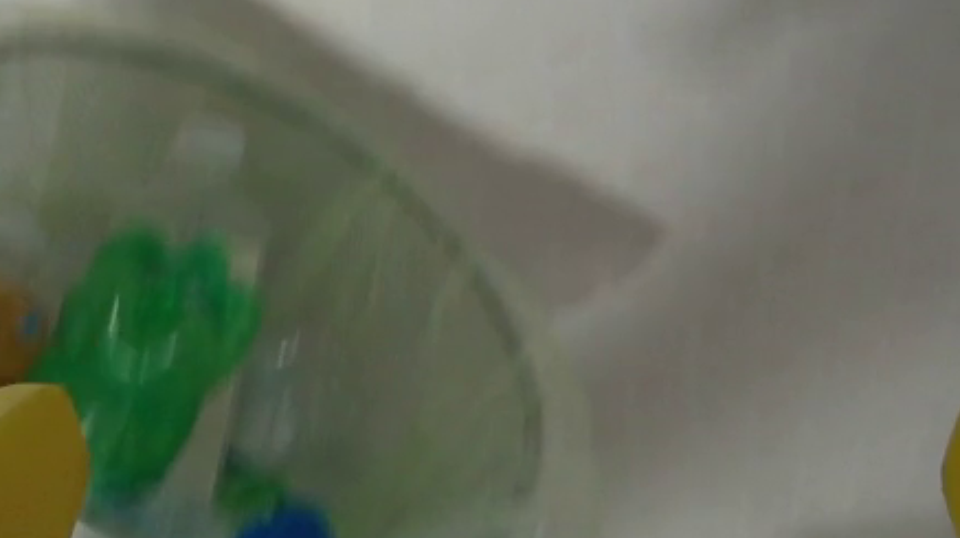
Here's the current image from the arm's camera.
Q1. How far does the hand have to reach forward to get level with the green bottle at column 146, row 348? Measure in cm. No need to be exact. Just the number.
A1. 14

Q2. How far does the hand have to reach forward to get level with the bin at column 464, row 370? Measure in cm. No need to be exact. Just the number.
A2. 22

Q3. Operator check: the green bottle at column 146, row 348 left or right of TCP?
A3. left

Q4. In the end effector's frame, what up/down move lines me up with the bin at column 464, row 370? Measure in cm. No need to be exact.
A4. down: 20

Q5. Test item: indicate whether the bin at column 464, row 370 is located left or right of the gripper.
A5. left

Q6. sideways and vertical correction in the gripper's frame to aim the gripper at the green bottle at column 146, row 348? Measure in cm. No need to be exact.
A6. left: 12, then down: 11

